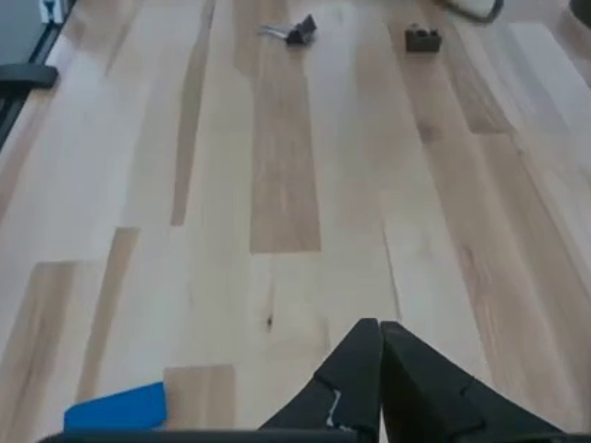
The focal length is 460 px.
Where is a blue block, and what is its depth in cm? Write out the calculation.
Location: (115, 406)
Edges: (66, 410), (167, 404)
Apparent span = √((167 - 66)² + (410 - 404)²) = 101 px
Actual span ≈ 4.9 cm
Depth = focal length · actual span / apparent span = 460 · 4.9 / 101 = 22.3 cm
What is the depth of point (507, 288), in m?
0.289
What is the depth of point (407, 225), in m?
0.316
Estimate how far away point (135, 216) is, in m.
0.309
